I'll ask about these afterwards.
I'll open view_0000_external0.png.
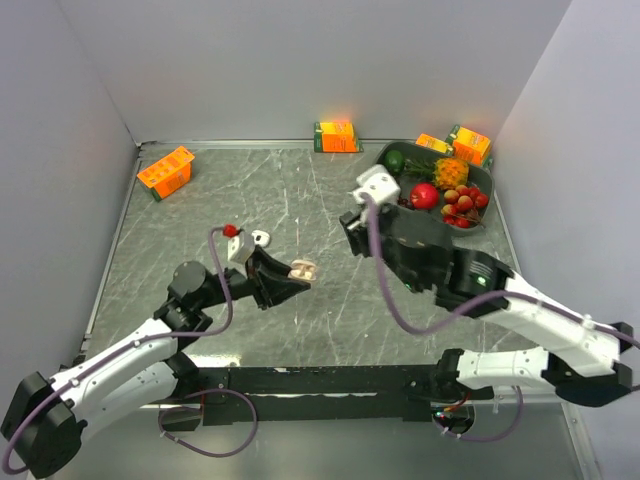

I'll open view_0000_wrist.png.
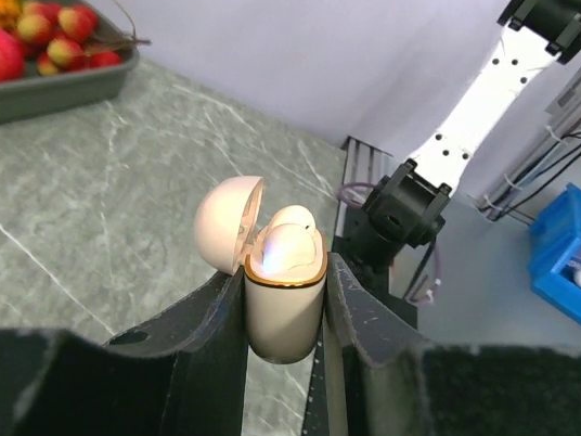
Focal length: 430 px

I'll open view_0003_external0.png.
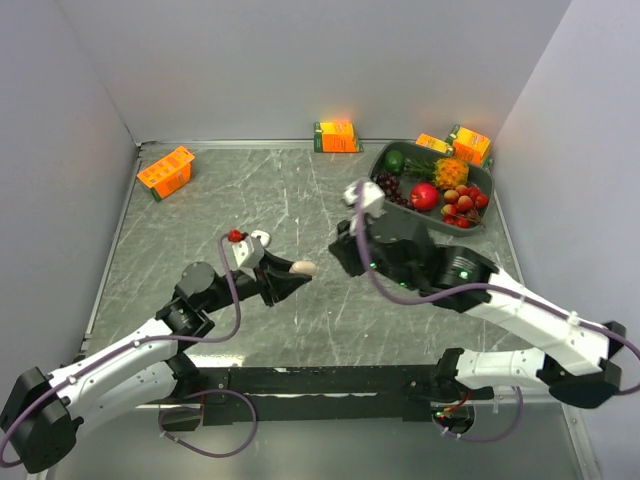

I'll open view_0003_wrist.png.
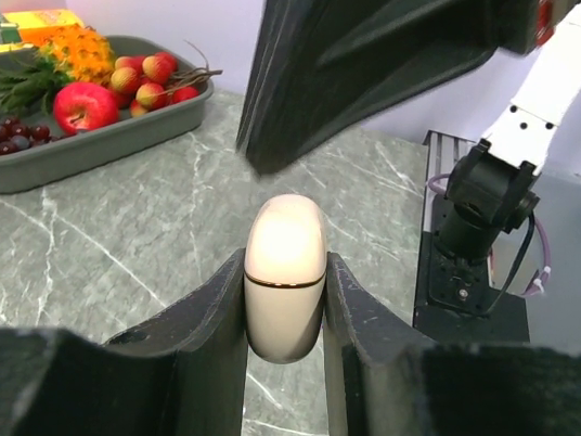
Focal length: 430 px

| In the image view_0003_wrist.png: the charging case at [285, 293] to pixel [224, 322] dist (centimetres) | 1.8 |
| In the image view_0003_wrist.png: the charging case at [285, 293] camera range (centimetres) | 10.6 |
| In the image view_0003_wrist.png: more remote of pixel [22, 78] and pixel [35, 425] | pixel [22, 78] |
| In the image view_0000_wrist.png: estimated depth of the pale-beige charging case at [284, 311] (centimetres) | 10.8 |
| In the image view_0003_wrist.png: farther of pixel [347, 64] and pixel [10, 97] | pixel [10, 97] |
